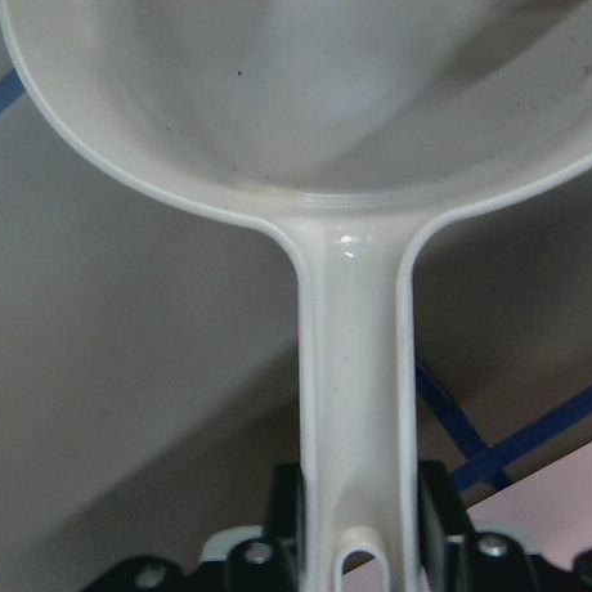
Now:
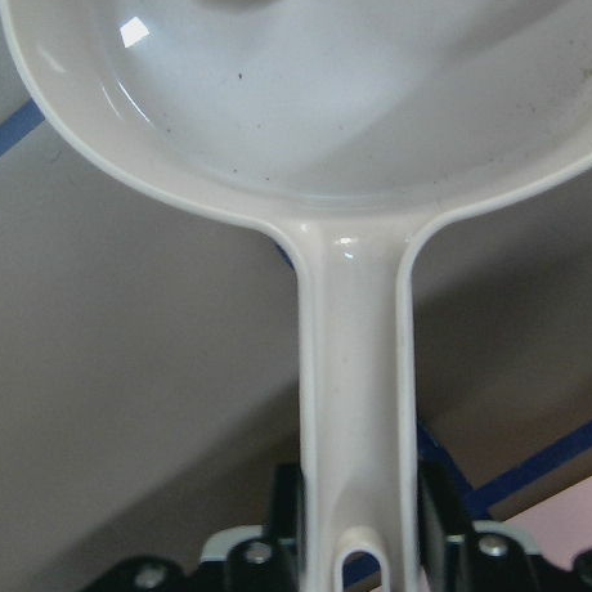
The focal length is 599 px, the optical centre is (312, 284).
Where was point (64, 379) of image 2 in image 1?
[67, 340]
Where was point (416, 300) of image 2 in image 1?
[426, 251]
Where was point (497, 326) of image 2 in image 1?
[511, 276]
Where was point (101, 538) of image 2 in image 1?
[106, 503]
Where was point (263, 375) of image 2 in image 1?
[269, 332]
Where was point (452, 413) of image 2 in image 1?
[465, 368]
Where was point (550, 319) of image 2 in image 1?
[566, 268]
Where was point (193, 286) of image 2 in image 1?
[196, 241]
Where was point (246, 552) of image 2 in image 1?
on the gripper
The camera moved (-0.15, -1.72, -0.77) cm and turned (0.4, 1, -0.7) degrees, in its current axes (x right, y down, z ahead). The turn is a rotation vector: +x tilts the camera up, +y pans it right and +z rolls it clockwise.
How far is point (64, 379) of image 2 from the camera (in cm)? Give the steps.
In image 1: (67, 340)
Lens distortion: small
Without the rotation = (67, 340) rotated by (-0.4, -1, 0.7) degrees = (54, 342)
Disparity in y = 342 − 379 = -37 px
Pixels from centre = 342 − 284 = 58 px
Depth = (focal length × move down − pixels from centre × move ahead) / disparity = (599 × (-1.72) − 58 × (-0.77)) / (-37) = (-1030.28 − (-44.66)) / (-37) = -985.62 / (-37) = 26.6 cm
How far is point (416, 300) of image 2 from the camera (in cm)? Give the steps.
In image 1: (426, 251)
Lens distortion: small
Without the rotation = (426, 251) rotated by (-0.4, -1, 0.7) degrees = (416, 257)
Disparity in y = 257 − 300 = -43 px
Pixels from centre = 257 − 284 = -27 px
Depth = (focal length × move down − pixels from centre × move ahead) / disparity = (599 × (-1.72) − (-27) × (-0.77)) / (-43) = (-1030.28 − 20.79) / (-43) = -1051.07 / (-43) = 24.4 cm
